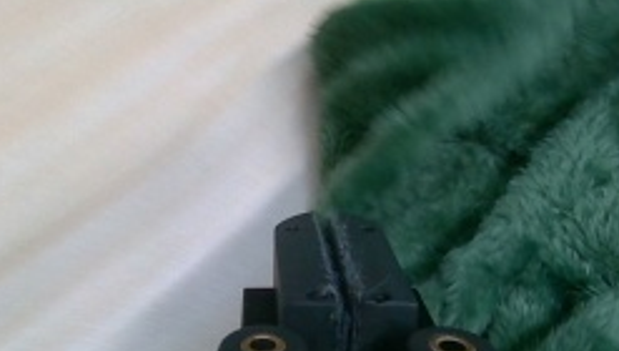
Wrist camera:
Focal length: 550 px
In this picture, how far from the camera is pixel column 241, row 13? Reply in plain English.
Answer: Seen from the camera, pixel column 241, row 13 lies at a depth of 18.7cm.
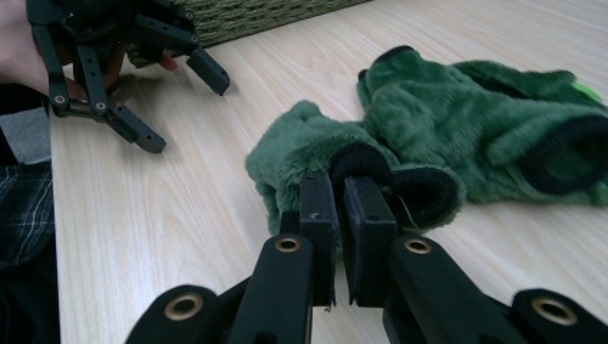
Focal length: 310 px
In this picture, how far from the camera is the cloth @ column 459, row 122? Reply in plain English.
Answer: Seen from the camera, the cloth @ column 459, row 122 lies at a depth of 18.4cm.
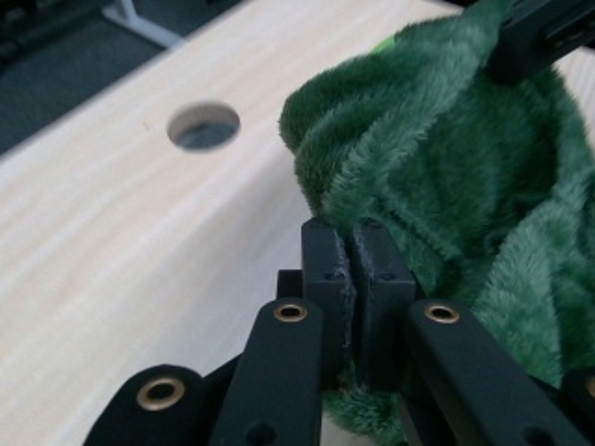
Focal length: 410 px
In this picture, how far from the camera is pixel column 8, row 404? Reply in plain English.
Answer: Seen from the camera, pixel column 8, row 404 lies at a depth of 17.8cm.
